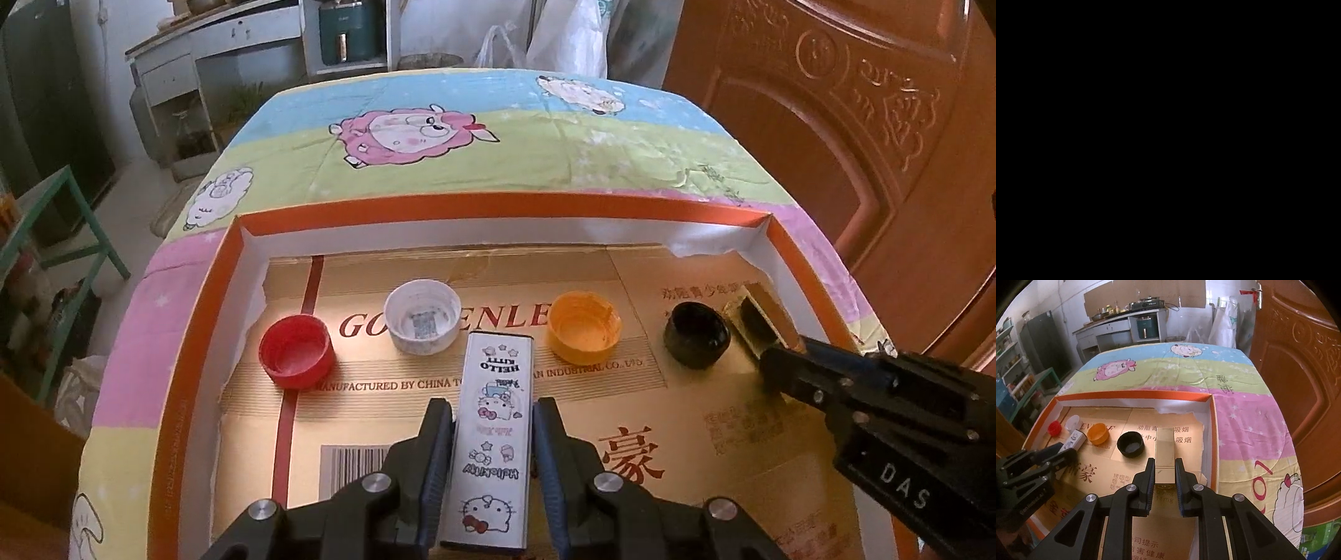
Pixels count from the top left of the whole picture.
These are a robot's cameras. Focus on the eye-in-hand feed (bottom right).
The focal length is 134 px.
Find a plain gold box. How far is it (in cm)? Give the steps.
Location: (1165, 452)
Endpoints: (1155, 455), (1175, 455)
Apparent size = 1175 - 1155 = 20 px
Real size: about 1.8 cm
Depth = focal length * real size / apparent size = 134 * 1.8 / 20 = 12.1 cm
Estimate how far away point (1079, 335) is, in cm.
117.6
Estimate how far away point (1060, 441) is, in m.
0.17
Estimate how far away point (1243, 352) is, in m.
1.01
